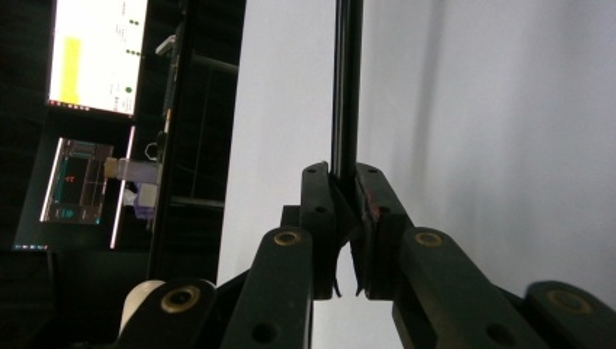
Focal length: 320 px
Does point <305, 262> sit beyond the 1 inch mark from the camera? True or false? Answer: true
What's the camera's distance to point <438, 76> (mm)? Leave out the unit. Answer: 123
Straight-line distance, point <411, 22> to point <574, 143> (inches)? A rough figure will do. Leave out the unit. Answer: 3
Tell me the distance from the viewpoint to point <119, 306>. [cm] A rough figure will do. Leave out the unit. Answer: 155
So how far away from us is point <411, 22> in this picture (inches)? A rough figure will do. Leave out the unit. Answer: 6
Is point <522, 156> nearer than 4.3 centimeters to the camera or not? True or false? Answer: false
